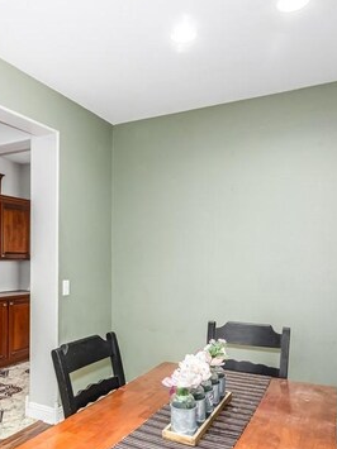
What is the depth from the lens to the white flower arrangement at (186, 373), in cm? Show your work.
Opposite edges: (205, 355), (174, 388)
Real size across the line of sight ≈ 17.1 cm
Size in the image = √((205 − 174)² + (388 − 355)²) = 45 px
Focal length ≈ 380 px
Depth = focal length × real size ÷ size in the image = 380 × 17.1 ÷ 45 = 144.4 cm
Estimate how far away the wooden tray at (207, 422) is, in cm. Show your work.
Opposite edges: (161, 434), (231, 397)
Real size across the line of sight ≈ 29.7 cm
Size in the image = √((231 − 161)² + (434 − 397)²) = 79 px
Depth = focal length × real size ÷ size in the image = 380 × 29.7 ÷ 79 = 142.9 cm
